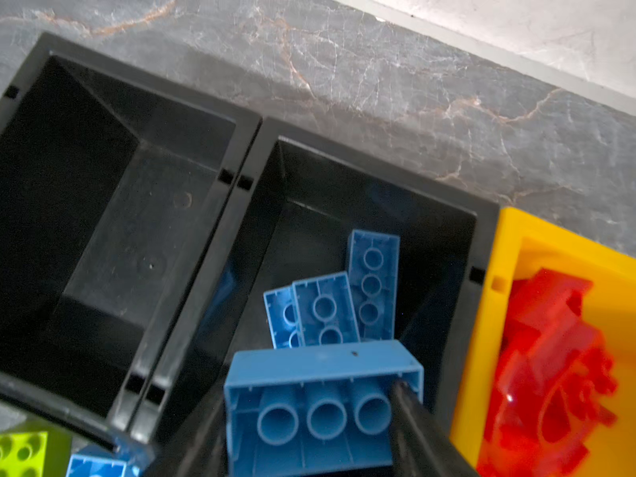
Query: By how much does the camera's distance to the point at (586,367) exceed its distance to the blue brick at (318,372)?
Result: 4.0 centimeters
Query: Give me the depth of the point at (84,207).
Result: 17.5 centimeters
Query: please estimate depth for the point at (209,398)
Result: 7.7 centimeters
Query: please estimate depth for the point at (479,440)
Result: 10.8 centimeters
